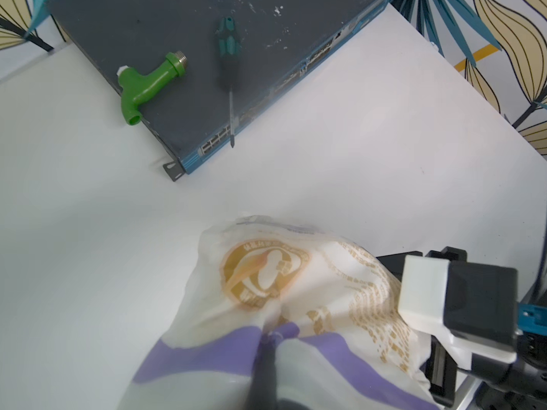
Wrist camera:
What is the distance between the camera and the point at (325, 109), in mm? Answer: 411
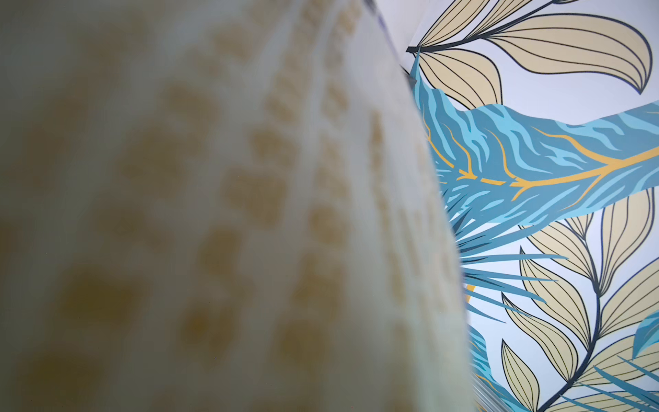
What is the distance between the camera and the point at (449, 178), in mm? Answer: 527
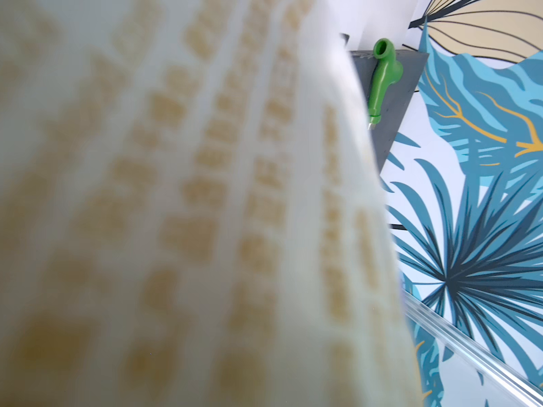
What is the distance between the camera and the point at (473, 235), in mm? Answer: 494
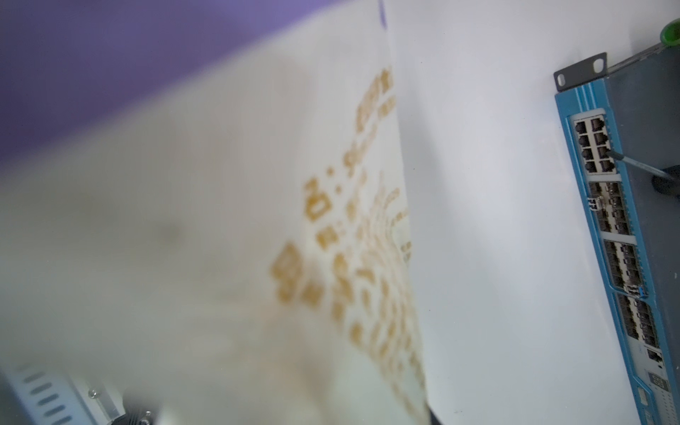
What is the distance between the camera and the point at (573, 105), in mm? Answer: 250
